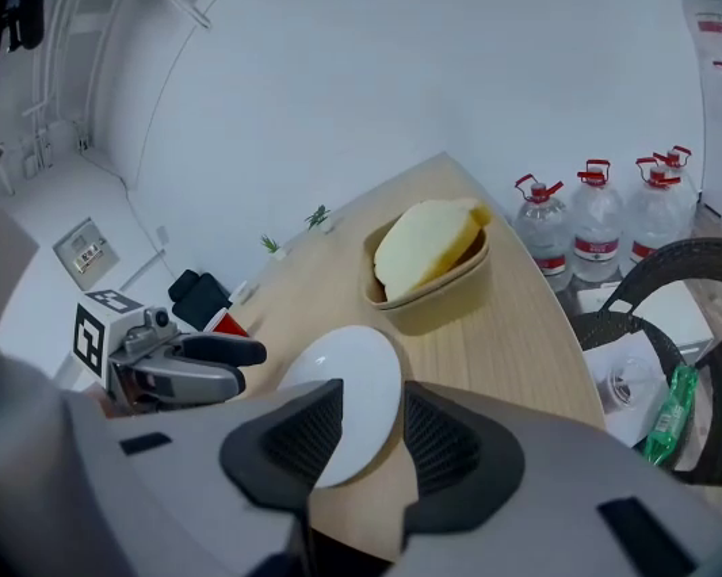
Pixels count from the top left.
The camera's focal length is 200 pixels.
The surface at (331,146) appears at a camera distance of 838 millimeters.
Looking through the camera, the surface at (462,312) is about 158 millimeters away.
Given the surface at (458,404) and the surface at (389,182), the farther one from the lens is the surface at (389,182).
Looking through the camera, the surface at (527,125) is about 536 millimeters away.
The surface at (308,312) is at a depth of 347 millimeters.
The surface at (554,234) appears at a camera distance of 596 millimeters.
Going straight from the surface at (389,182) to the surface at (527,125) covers 649 millimeters.
